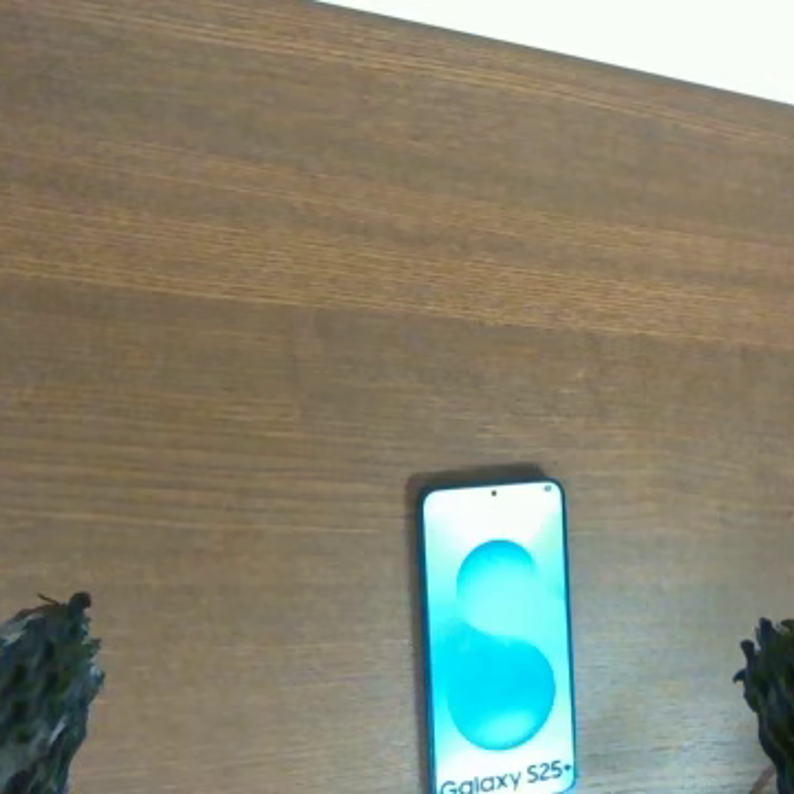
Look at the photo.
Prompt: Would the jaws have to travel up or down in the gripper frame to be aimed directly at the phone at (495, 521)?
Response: Down.

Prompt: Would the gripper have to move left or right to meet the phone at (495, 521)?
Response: Right.

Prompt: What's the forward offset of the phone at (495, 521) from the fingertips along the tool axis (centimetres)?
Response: 21.7 centimetres.

